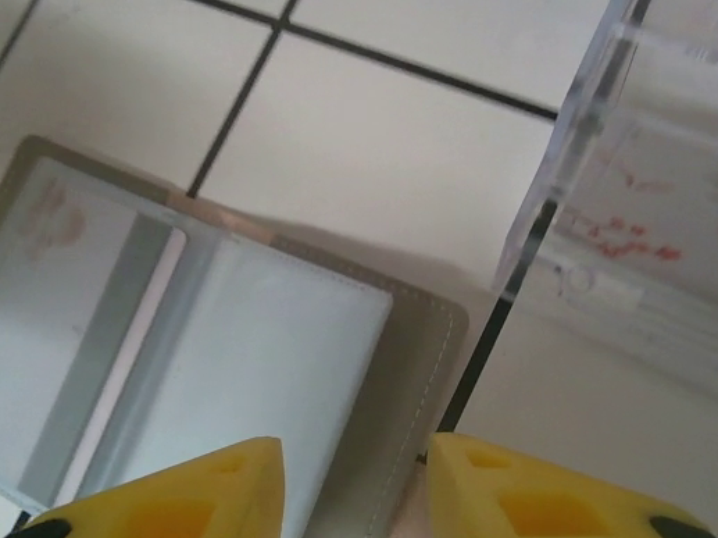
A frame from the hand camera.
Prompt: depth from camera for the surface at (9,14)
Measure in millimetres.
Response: Its depth is about 201mm.

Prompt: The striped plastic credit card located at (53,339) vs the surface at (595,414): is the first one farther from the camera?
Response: Yes

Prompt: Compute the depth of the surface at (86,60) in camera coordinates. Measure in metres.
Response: 0.189m.

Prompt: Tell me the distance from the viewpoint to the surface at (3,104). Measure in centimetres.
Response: That's 19.3cm.

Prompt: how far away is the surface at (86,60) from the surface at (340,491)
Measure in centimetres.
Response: Looks like 16.7cm.

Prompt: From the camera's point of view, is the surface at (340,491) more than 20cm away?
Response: No

